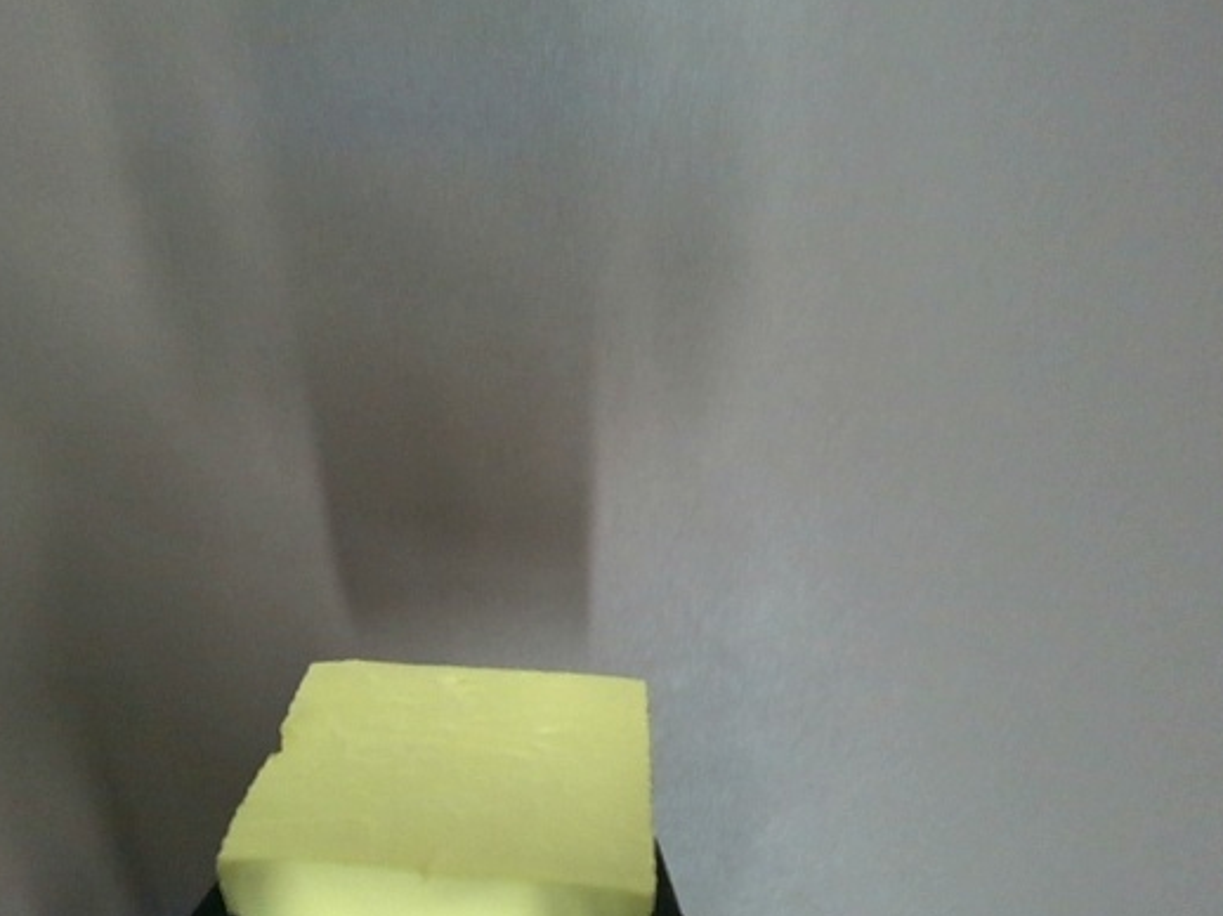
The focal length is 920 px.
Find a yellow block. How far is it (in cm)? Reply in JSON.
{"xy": [437, 860], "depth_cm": 12.2}
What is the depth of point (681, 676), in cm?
25.0
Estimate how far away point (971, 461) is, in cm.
22.4
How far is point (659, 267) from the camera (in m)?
0.218
